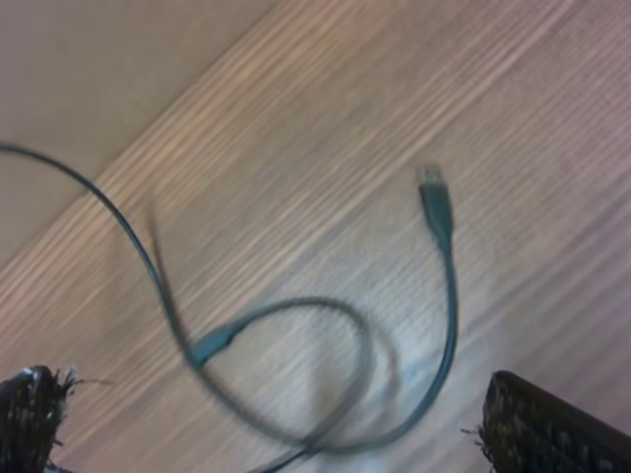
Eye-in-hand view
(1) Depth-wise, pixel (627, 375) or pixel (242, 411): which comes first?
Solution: Pixel (627, 375).
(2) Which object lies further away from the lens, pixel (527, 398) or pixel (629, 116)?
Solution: Pixel (629, 116).
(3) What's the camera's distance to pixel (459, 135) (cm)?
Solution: ~24.6 centimeters.
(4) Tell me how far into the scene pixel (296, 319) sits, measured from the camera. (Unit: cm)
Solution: ~24.1 centimeters.
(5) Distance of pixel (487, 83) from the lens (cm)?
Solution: ~25.0 centimeters.
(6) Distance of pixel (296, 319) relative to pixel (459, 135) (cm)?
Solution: ~13.8 centimeters.
